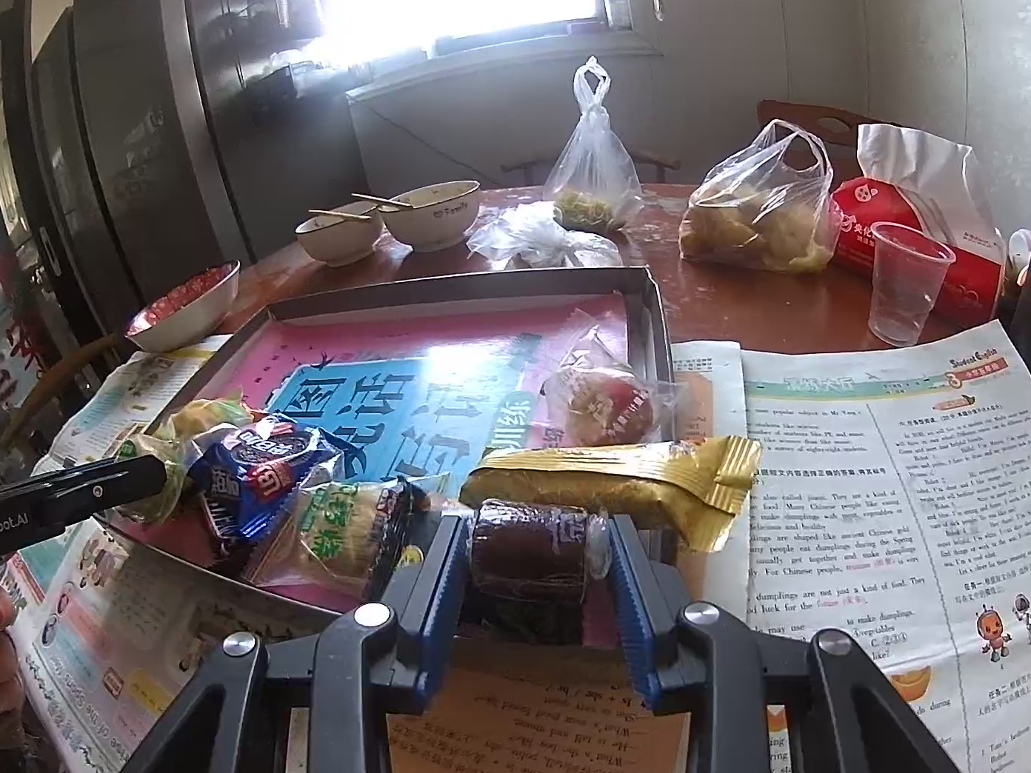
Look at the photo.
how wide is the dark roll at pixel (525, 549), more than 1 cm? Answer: Yes
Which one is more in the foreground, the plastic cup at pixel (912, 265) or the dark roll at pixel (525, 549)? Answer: The dark roll
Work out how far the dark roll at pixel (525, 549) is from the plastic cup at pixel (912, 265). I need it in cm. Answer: Roughly 29.4 cm
